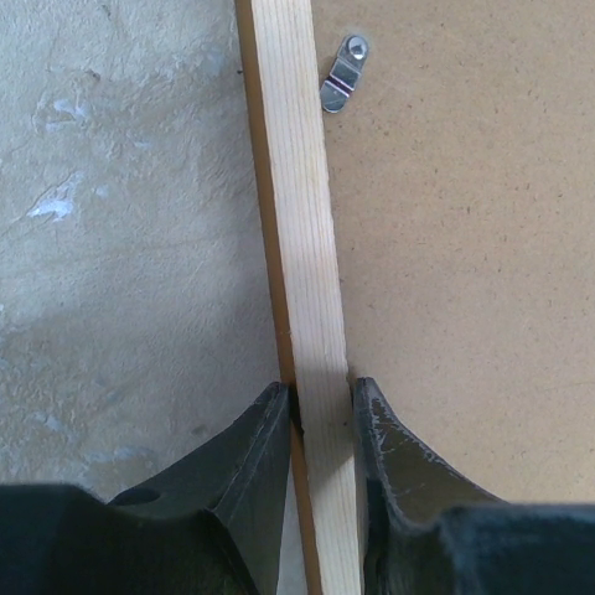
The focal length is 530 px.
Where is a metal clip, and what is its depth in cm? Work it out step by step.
Location: (346, 71)
Edge pixels: (327, 110), (361, 37)
Size in pixels = √((361 - 327)² + (110 - 37)²) = 81 px
Physical size ≈ 2.3 cm
Distance = focal length · physical size / size in pixels = 530 · 2.3 / 81 = 15.0 cm
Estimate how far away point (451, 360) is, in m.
0.17
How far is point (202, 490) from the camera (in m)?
0.07
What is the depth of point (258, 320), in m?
0.15
